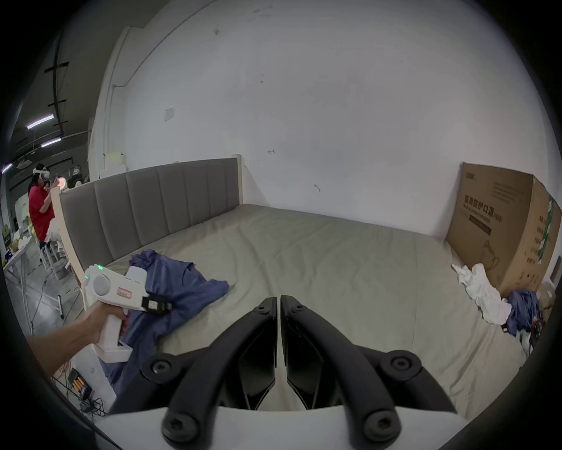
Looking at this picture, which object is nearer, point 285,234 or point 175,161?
point 285,234

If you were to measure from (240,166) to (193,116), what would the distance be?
0.804 m

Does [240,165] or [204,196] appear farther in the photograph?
[240,165]

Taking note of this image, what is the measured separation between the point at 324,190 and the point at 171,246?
2.946 ft

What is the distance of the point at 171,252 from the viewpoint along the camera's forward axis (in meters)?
0.586

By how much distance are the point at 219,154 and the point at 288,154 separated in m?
0.619

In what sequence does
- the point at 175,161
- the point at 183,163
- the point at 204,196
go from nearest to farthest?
the point at 183,163
the point at 204,196
the point at 175,161

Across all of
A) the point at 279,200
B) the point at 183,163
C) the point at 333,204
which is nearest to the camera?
the point at 183,163

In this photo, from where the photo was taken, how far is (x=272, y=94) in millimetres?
905

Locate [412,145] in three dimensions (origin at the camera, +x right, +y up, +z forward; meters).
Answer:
(0.738, 0.451, 0.672)

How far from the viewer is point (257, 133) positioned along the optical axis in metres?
1.053

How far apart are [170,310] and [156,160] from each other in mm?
2252

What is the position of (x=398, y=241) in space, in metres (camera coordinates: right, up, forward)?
(0.583, -0.078, 0.697)

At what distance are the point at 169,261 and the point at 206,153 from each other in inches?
45.36

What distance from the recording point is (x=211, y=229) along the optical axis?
810mm

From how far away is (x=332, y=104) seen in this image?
78.8 cm

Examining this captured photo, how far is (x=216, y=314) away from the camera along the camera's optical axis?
0.345 meters

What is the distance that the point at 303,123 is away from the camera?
90.6 cm

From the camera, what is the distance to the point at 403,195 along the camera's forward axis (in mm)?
795

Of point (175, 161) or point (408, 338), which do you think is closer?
point (408, 338)

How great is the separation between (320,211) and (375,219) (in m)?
0.356

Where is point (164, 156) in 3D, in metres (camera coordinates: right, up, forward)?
(-1.433, 0.853, 1.604)

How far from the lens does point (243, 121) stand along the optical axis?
1.063m
